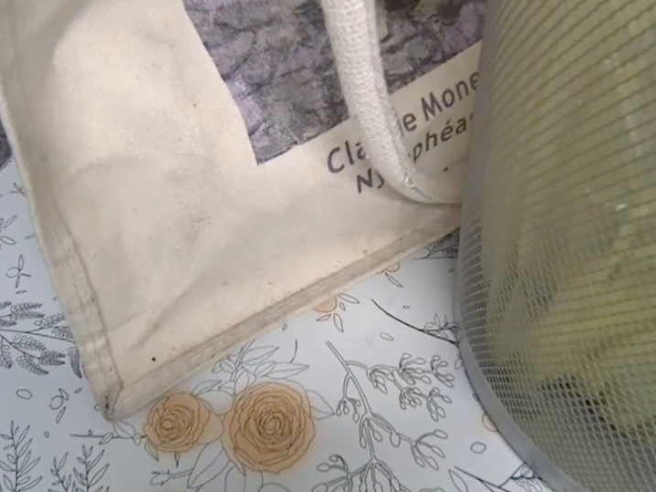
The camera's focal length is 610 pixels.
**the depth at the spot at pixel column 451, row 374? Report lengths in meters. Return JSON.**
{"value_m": 0.296}

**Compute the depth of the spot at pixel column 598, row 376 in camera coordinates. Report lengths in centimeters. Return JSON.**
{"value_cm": 21.1}

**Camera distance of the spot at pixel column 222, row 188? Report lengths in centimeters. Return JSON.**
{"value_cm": 25.7}

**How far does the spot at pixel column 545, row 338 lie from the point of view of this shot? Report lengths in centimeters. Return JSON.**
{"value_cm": 21.9}

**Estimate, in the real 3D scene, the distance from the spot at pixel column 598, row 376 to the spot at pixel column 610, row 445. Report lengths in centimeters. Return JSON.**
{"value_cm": 3.4}

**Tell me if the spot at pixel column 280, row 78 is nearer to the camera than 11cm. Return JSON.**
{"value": false}

